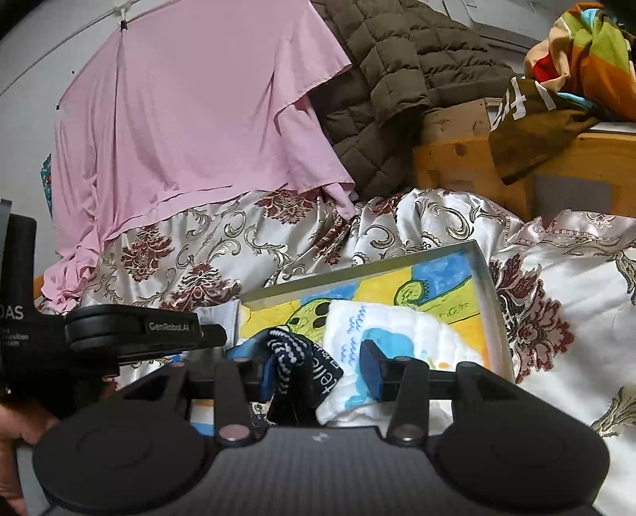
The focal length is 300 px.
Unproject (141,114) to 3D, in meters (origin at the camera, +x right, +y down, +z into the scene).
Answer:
(-0.629, -0.564, 0.773)

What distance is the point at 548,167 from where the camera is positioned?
0.273 m

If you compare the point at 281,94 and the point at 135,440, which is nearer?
the point at 135,440

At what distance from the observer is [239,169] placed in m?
0.878

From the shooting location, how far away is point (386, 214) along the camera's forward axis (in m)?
0.488

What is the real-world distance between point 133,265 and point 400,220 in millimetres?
569

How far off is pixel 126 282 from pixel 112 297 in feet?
0.151

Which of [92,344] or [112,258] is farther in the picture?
[112,258]

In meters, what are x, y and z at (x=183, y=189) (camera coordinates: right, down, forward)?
(-0.426, -0.268, 0.813)

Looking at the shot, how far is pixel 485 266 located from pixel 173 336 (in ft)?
0.813

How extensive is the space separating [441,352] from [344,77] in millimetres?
674

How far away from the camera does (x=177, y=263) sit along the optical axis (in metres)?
0.559

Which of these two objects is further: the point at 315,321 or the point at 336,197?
the point at 336,197

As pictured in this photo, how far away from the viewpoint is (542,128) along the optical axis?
0.246m

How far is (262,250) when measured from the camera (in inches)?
21.43

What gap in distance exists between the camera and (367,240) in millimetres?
449

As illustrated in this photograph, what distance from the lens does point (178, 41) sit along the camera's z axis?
0.743 m
